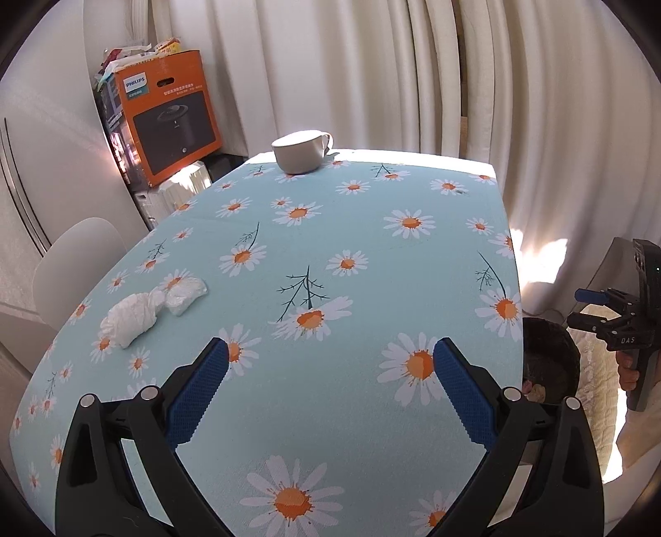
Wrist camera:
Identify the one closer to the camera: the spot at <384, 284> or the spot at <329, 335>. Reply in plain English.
The spot at <329, 335> is closest.
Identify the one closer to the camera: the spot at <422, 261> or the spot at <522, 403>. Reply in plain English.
The spot at <522, 403> is closest.
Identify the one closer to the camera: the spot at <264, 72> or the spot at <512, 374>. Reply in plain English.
The spot at <512, 374> is closest.
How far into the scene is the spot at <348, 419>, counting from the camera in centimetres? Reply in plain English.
Depth: 14.8 cm.
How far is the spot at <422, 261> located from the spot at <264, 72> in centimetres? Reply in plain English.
My estimate is 98.7 cm.
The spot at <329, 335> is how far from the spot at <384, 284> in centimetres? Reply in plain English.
7.2 cm
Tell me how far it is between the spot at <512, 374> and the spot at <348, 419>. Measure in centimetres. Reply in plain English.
Looks like 12.7 cm.
